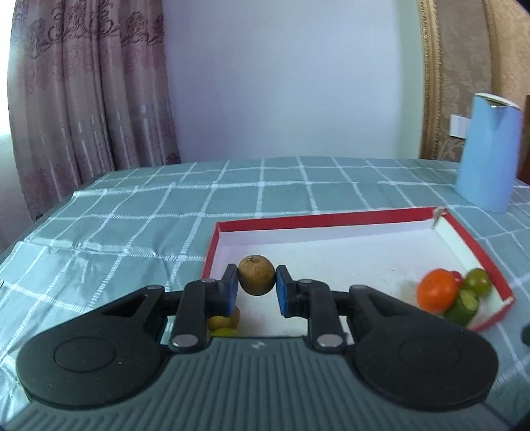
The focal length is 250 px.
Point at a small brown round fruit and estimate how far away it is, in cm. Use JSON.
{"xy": [256, 273], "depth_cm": 12.9}
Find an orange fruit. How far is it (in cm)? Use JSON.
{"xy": [437, 292], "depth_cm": 16.8}
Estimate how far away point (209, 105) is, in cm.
110.9
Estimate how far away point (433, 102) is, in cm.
70.1
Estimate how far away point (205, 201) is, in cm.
41.5
